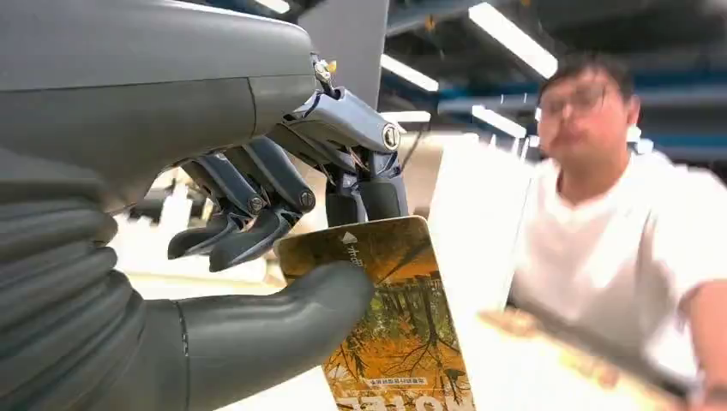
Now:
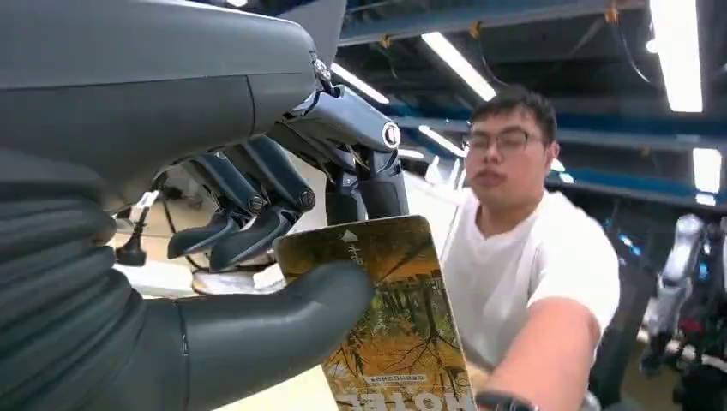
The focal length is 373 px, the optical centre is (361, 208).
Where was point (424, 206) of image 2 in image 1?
[496, 179]
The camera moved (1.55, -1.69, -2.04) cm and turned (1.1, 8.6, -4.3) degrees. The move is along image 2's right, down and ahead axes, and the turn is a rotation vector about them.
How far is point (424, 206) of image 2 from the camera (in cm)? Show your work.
In image 1: (496, 179)
Lens distortion: small
Without the rotation = (496, 179) rotated by (-1.1, -8.6, 4.3) degrees = (437, 195)
Shift in x = 437 − 424 = 13 px
Pixels from centre = 437 − 361 = 76 px
Depth = (focal length × move right − pixels from centre × move ahead) ÷ shift = (373 × 1.55 − 76 × (-2.04)) ÷ 13 = (578.15 − (-155.04)) ÷ 13 = 733.19 ÷ 13 = 56.4 cm
